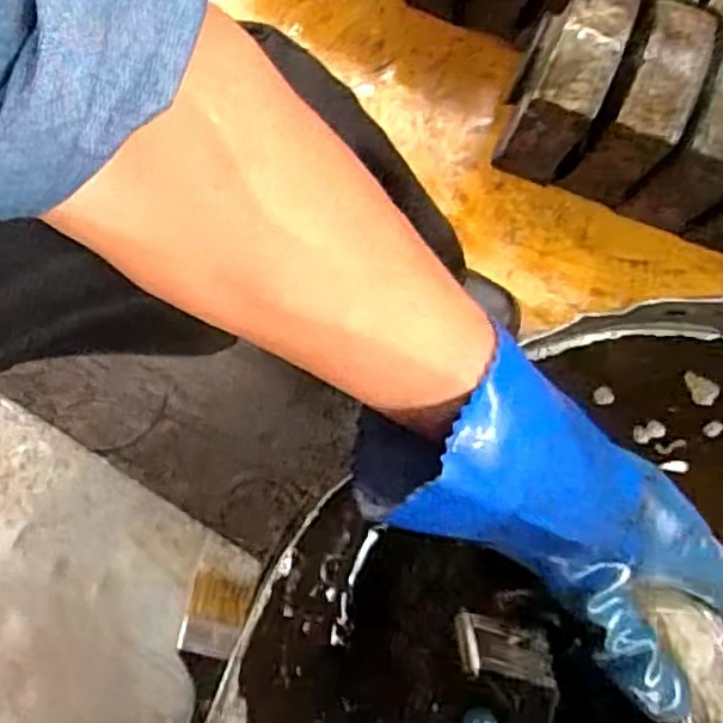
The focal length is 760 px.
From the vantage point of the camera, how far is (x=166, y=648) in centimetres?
74.4

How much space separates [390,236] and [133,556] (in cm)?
58.1

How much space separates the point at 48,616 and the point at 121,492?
0.447ft

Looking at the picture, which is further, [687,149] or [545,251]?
[545,251]

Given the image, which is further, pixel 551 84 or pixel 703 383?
pixel 551 84

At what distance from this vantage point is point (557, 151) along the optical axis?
2.781 ft

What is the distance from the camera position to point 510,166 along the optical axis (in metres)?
0.923

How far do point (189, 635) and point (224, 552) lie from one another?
0.080 meters

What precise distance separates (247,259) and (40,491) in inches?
24.21

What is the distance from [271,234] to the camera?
25.4cm

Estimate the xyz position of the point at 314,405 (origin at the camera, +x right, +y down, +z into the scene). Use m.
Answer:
(-0.053, 0.045, 0.820)

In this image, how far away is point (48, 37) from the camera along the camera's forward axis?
0.579 feet

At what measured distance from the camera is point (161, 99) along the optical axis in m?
0.203

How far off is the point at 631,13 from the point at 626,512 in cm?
61.4

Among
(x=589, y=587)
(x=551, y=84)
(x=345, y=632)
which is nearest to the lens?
(x=589, y=587)

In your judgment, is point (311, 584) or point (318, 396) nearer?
point (311, 584)

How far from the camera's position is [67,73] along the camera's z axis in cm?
18.3

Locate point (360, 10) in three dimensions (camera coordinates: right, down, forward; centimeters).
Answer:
(-0.2, -47.3, 98.7)

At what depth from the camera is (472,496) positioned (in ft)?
1.055

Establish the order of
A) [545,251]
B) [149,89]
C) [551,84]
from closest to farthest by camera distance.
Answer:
[149,89]
[551,84]
[545,251]

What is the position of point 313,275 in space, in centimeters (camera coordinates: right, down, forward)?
(-1.8, -3.1, 26.8)

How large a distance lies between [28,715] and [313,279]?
2.193 feet

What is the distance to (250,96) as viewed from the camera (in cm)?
23.9
